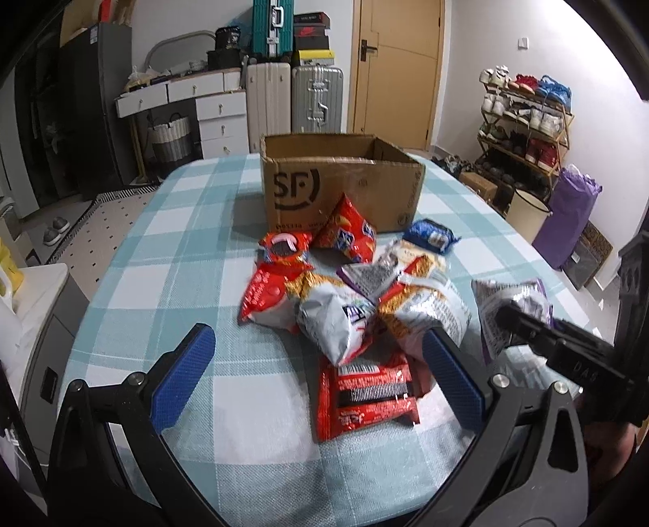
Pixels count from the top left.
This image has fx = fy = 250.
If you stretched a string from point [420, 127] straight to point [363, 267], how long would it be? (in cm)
around 362.2 cm
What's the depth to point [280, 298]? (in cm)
around 27.8 cm
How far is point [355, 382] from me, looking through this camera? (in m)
around 0.193 m
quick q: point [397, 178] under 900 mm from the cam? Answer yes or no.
yes
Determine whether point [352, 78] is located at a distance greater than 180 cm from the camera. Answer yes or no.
yes
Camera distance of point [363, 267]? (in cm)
around 26.2 cm
